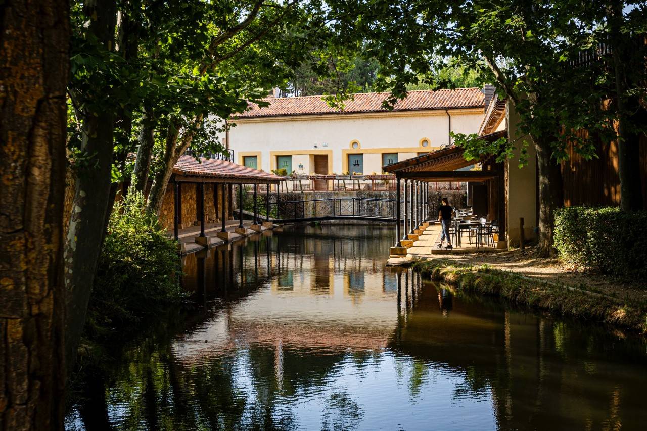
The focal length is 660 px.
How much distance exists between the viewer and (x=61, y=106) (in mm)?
2586

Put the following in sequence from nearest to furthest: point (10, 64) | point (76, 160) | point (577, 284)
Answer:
1. point (10, 64)
2. point (76, 160)
3. point (577, 284)

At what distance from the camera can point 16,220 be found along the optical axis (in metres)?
2.42

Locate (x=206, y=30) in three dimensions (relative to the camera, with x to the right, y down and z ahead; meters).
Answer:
(-1.49, -2.37, 8.36)

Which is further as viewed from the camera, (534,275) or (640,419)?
(534,275)

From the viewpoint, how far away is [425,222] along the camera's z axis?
31922 millimetres

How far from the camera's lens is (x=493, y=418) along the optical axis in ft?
19.1

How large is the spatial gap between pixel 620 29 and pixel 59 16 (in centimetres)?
964

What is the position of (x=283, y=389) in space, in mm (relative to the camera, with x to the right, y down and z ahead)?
(-409, 1774, 6668)

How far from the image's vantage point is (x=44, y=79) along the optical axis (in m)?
2.48

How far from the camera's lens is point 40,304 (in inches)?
97.6

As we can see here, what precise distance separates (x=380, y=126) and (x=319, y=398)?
36.1m

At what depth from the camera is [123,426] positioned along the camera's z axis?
5711 mm

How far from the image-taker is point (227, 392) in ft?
21.6

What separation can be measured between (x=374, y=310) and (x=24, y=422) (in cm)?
894

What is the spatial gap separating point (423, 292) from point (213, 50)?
6.45 metres

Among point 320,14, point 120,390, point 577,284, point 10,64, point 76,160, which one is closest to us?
point 10,64

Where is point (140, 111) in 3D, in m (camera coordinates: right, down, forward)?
(-1.66, -0.95, 5.95)

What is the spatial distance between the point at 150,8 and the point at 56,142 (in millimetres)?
4903

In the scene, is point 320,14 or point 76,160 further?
point 320,14

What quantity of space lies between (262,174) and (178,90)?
27111mm

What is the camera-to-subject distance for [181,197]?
27578 millimetres

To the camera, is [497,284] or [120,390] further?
[497,284]
